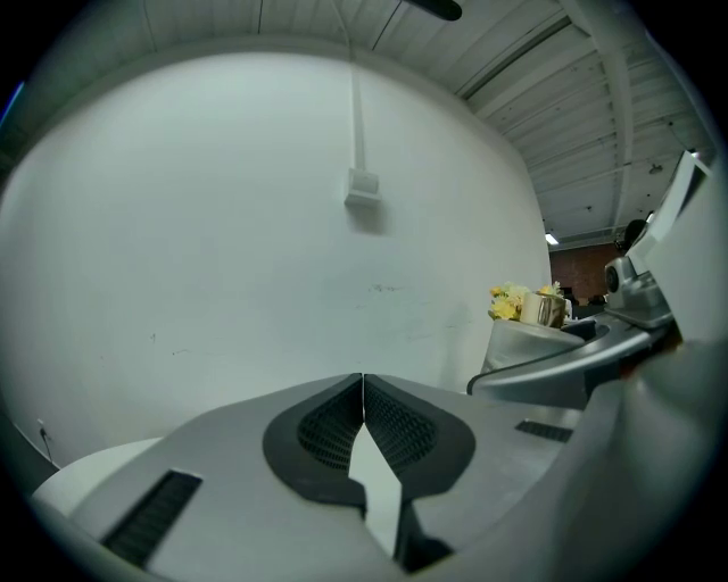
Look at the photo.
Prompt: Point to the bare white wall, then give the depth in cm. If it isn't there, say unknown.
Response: (228, 227), 30.4 cm

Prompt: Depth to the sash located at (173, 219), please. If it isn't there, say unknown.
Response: unknown

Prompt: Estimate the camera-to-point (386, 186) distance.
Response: 45.6 cm

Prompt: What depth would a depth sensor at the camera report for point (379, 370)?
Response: 43.2 cm

